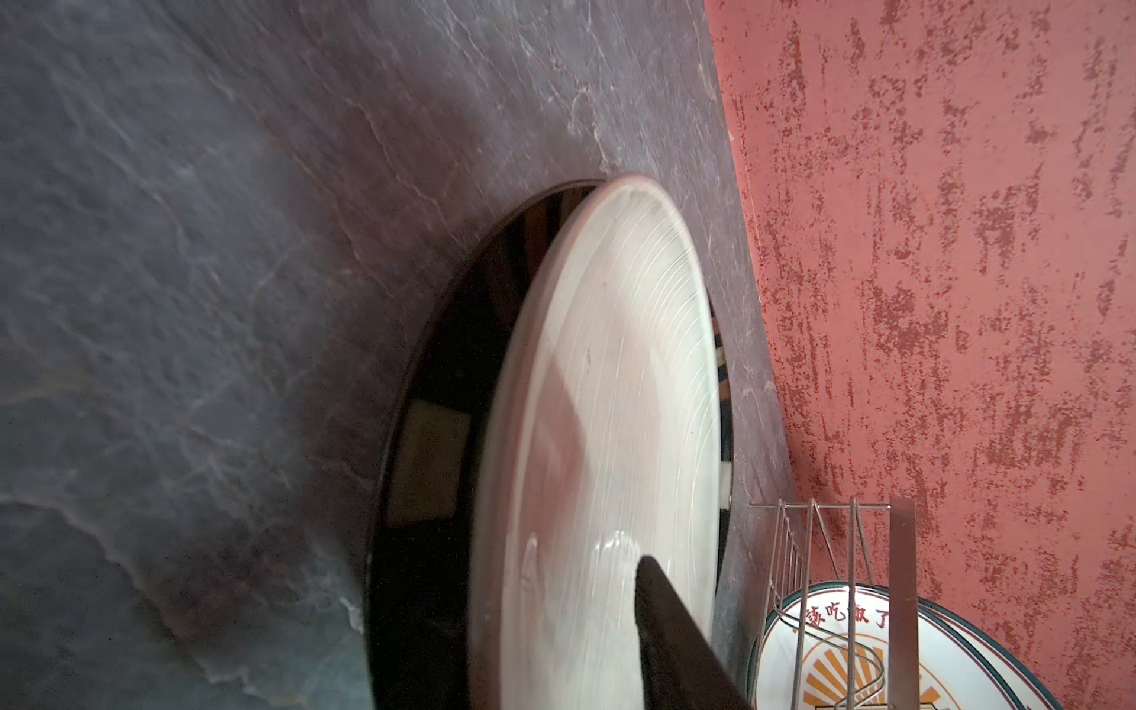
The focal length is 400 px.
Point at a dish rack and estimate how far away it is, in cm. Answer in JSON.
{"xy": [901, 637], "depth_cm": 23.7}
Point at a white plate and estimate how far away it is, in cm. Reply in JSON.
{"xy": [645, 506], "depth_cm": 17.4}
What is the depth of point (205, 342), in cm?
8.3
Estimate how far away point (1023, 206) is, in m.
0.288
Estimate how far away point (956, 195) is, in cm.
30.4
